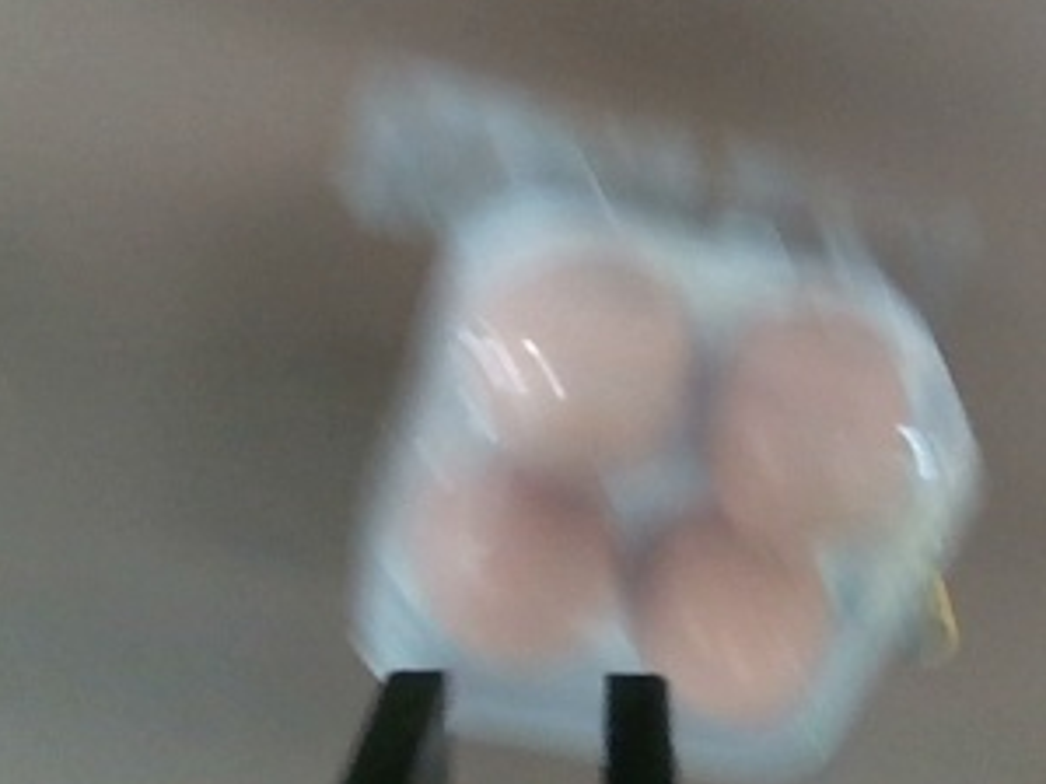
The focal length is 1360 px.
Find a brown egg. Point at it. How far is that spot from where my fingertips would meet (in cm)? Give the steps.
Where the fingertips would meet: at (524, 755), depth ~ 16.4 cm
Brown egg: at (732, 614), depth ~ 26.8 cm
Forward = object depth - fingertip depth = 26.8 - 16.4 = 10.4 cm
Right of the fingertips ~ 3.5 cm
Down from the fingertips ~ 1.1 cm
Total distance = sqrt(forward**2 + right**2 + down**2) = sqrt(10.4**2 + 3.5**2 + 1.1**2) = 11.0 cm
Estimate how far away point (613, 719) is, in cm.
14.9
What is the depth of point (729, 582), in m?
0.269
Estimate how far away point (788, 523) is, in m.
0.267
